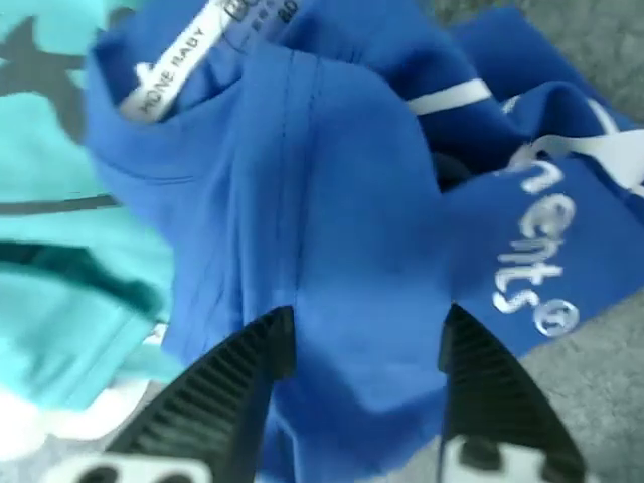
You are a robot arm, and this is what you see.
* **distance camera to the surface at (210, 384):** 0.097 meters
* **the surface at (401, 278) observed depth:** 0.128 meters
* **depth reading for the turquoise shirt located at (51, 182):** 0.146 meters
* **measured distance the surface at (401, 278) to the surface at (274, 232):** 0.038 meters
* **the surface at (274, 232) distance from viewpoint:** 0.125 meters
